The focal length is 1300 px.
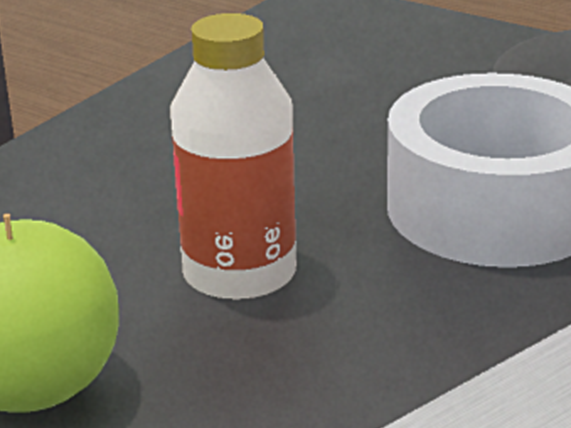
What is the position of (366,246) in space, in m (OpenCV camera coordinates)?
(0.038, 0.015, 0.614)

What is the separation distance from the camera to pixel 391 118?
24.46 inches

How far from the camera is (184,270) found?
0.593 metres

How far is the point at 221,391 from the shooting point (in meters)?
0.524

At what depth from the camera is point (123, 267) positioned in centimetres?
60.4

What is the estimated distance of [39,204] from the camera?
65.5 centimetres

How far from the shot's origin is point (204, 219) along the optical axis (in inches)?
22.14

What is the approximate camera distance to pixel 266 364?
0.539 meters

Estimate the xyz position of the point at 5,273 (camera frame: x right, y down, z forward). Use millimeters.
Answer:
(-103, 22, 479)

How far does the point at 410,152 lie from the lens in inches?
23.42

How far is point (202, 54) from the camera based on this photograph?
535 mm
